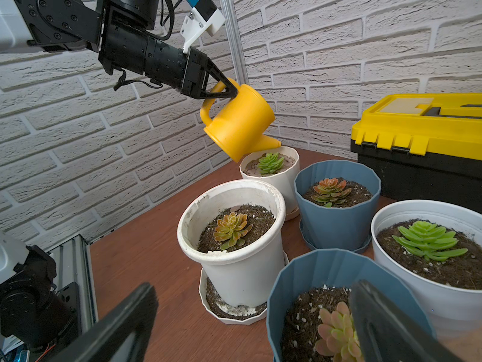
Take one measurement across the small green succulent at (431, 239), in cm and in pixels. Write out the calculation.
Real size ~ 4.1 cm
Endpoints: (424, 257), (437, 225)
Size in pixels = sqrt((437 - 424)**2 + (257 - 225)**2) = 35 px
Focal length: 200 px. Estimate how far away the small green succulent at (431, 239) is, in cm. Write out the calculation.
Distance = focal length * real size / size in pixels = 200 * 4.1 / 35 = 23.4 cm
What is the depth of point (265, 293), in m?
0.316
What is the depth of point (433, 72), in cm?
43.7
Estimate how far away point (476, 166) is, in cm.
31.0
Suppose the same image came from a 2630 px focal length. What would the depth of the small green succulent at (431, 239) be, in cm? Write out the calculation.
Distance = focal length * real size / size in pixels = 2630 * 4.1 / 35 = 308.1 cm
